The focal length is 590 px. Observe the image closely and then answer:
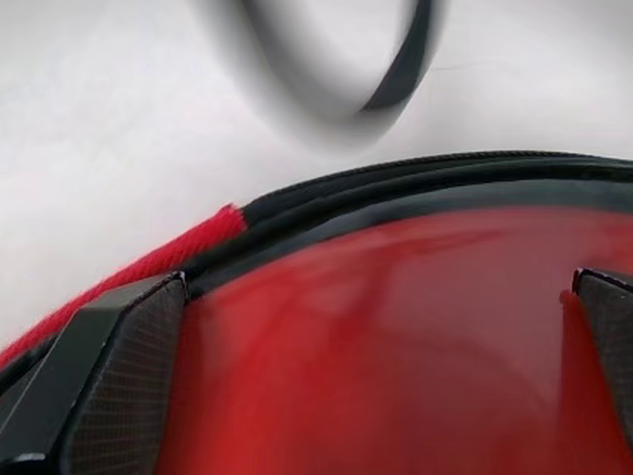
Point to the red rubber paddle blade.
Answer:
[449, 378]

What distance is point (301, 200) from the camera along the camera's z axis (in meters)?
0.113

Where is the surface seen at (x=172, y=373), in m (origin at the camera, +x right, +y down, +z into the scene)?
(-0.023, 0.022, 0.094)

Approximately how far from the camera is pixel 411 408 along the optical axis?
0.306ft

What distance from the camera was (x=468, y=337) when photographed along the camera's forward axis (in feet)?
0.331

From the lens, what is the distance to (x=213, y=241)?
0.109m

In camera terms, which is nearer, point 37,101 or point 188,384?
point 188,384

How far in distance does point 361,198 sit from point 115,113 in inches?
2.74

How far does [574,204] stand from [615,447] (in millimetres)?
47

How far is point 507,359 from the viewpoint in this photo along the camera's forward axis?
99 mm

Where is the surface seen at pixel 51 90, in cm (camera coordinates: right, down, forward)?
(-6.8, -3.8, 15.0)

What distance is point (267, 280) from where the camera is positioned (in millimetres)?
106

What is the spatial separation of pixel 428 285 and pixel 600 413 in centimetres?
3.5

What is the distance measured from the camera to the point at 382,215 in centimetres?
11.4

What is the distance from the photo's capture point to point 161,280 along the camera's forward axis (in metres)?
0.091

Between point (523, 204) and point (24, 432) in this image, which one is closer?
point (24, 432)

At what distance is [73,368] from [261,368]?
0.036 m

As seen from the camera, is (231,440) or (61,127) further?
(61,127)
